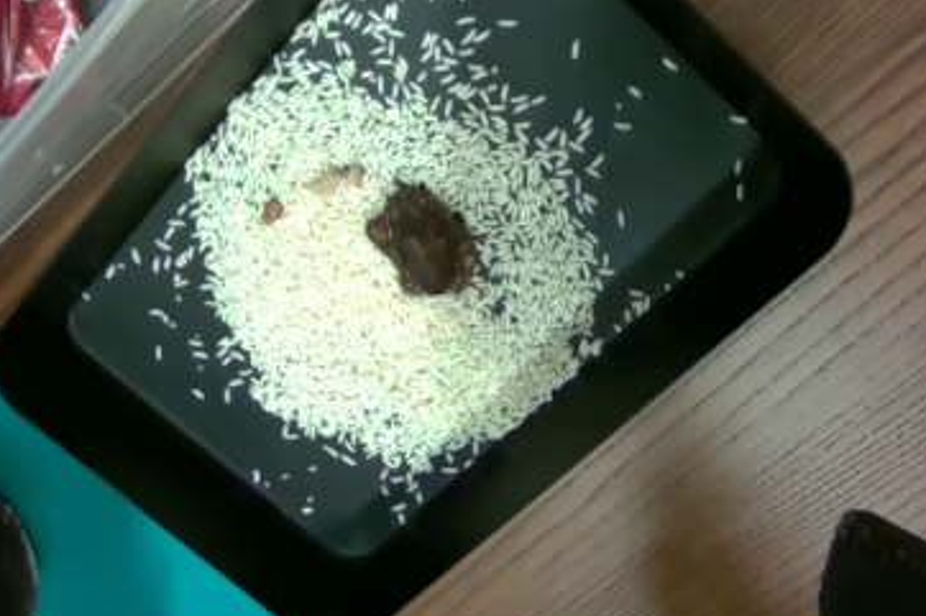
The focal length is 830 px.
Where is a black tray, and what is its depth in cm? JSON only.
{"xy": [727, 185], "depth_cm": 30.0}
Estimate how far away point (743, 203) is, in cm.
30.2
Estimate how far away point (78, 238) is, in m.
0.329
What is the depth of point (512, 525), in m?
0.358
